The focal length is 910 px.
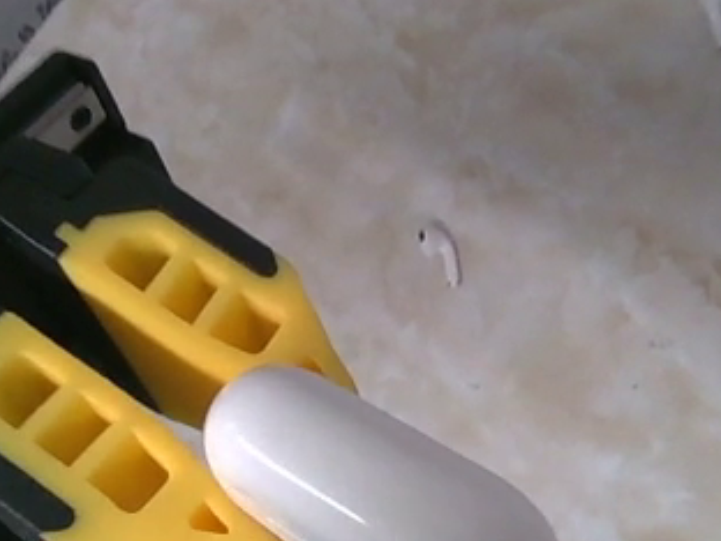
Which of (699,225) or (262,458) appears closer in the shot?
(262,458)

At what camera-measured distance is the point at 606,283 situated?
41.0 cm

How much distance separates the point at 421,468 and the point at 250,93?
44.2cm

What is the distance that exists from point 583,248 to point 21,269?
0.957 feet

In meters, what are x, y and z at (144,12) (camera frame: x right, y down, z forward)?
(-0.147, -0.176, 0.614)

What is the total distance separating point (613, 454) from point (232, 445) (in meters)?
0.282

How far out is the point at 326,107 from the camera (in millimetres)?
515

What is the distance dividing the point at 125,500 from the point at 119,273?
0.042 meters

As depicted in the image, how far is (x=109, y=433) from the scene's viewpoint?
0.493ft

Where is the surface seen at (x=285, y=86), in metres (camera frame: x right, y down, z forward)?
(-0.044, -0.109, 0.534)

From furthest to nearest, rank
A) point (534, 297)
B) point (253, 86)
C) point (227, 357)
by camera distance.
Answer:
point (253, 86)
point (534, 297)
point (227, 357)

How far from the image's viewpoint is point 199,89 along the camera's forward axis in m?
0.565

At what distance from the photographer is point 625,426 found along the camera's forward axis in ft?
1.265

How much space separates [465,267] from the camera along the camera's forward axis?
0.444 metres

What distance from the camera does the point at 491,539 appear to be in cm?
12.6

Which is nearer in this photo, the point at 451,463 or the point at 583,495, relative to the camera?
the point at 451,463

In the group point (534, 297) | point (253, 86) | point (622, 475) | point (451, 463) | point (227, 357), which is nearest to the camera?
point (451, 463)

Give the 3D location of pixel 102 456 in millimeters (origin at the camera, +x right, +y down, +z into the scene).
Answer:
(-42, 30, 148)

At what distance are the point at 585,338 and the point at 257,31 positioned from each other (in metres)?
0.287

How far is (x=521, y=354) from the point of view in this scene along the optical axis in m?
0.416

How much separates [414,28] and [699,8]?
0.496ft

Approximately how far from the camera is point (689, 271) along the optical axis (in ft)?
1.296

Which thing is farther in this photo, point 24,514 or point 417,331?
point 417,331
